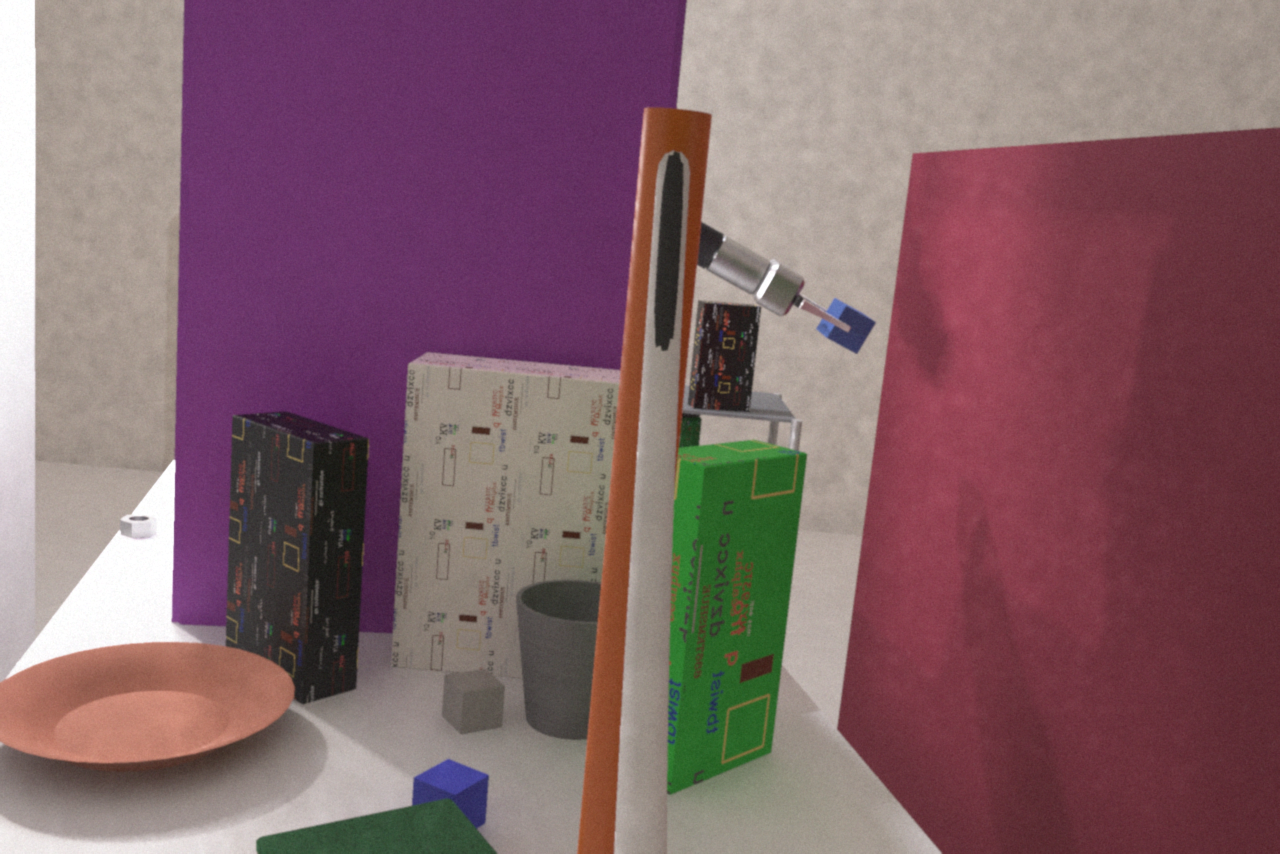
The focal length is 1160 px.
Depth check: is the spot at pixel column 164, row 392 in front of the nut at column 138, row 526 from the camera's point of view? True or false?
False.
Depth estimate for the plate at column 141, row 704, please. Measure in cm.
66.7 cm.
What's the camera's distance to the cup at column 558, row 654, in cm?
About 66.5 cm from the camera.
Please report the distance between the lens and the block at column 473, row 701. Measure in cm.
The block at column 473, row 701 sits about 67.5 cm away.
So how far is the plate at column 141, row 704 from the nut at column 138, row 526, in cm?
34.7 cm
